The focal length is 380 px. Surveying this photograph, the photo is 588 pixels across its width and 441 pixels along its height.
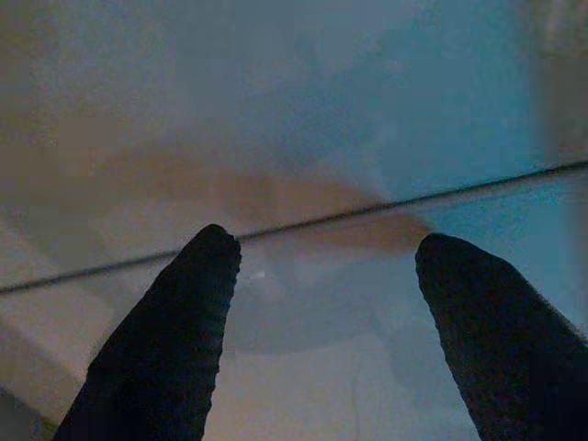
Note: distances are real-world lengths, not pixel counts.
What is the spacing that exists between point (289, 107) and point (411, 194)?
0.041m

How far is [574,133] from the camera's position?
0.282ft

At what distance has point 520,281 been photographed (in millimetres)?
72

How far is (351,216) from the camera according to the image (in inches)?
4.39

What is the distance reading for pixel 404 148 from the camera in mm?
97

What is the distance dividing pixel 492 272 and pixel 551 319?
14mm

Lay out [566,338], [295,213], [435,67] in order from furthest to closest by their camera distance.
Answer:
[295,213] > [435,67] > [566,338]

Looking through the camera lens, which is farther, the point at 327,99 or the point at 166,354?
the point at 327,99

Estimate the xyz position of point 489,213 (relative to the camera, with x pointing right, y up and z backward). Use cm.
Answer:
(5.4, 0.2, -10.4)

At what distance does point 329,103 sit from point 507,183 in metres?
0.051

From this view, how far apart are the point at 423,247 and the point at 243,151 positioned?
56mm

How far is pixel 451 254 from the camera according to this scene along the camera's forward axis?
8.5 cm

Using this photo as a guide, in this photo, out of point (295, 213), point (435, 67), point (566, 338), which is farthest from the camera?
point (295, 213)

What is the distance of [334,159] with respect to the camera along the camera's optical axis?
103 millimetres

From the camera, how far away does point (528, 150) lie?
0.091 meters

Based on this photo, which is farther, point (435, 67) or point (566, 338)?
point (435, 67)

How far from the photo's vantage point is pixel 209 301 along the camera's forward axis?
0.261 feet

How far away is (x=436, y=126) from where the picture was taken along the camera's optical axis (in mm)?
93

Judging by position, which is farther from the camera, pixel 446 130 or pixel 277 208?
pixel 277 208

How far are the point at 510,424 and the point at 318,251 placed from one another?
73 millimetres

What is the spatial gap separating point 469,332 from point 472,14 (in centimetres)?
6.5

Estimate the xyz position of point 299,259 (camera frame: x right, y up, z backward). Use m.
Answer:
(0.001, -0.013, -0.128)

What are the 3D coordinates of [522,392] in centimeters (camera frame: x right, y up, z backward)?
(3.6, -2.8, -5.9)
